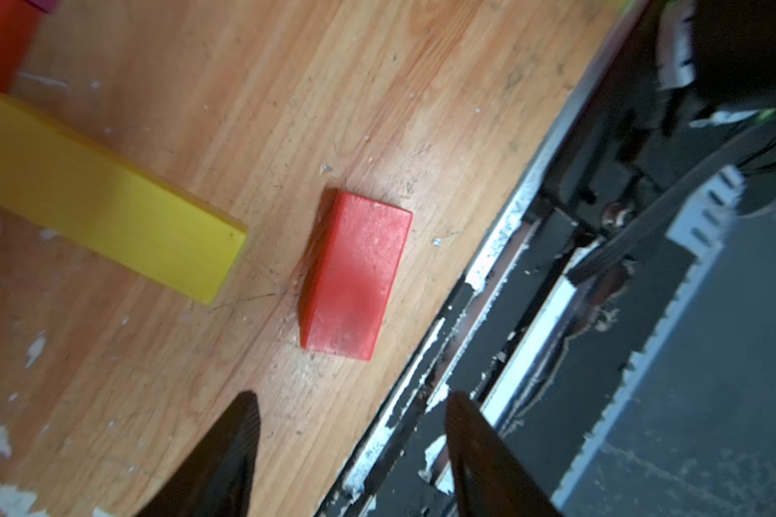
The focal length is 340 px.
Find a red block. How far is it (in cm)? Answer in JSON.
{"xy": [356, 267], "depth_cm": 13.0}
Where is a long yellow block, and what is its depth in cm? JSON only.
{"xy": [18, 158], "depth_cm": 10.6}
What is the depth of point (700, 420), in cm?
20.1
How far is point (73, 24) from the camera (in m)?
0.114
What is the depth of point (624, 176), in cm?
15.9
